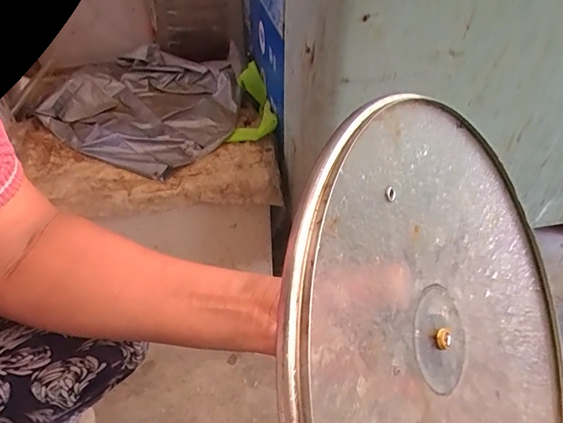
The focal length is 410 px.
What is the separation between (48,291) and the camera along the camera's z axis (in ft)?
0.939

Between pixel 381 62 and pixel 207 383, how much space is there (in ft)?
1.686

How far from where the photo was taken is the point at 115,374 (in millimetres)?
362

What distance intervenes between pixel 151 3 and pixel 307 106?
0.450 meters

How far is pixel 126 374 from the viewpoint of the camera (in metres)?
0.380

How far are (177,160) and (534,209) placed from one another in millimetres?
506

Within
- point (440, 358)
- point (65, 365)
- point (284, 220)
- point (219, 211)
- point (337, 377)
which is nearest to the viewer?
point (337, 377)

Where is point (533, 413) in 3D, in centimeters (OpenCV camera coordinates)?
(20.5, 16.4, 33.1)

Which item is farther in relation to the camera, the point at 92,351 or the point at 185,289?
the point at 92,351

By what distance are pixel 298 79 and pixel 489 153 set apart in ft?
0.662

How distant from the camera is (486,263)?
13.64 inches

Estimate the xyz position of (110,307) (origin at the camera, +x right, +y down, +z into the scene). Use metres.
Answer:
(-0.122, 0.069, 0.291)

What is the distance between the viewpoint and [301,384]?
0.154 m

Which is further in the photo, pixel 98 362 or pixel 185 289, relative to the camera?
pixel 98 362

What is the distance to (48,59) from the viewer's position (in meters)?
0.734

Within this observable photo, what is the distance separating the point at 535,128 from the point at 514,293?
0.211 meters

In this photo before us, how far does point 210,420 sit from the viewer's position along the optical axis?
58.1 centimetres

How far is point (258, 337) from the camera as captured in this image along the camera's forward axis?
0.291m

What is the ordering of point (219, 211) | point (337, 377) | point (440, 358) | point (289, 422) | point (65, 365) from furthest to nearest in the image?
point (219, 211)
point (65, 365)
point (440, 358)
point (337, 377)
point (289, 422)

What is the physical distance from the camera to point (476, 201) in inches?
13.64

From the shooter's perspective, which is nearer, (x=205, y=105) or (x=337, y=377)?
(x=337, y=377)

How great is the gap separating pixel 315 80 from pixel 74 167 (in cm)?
35.9

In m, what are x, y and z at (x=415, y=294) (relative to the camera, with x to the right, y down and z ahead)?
(0.089, 0.056, 0.272)
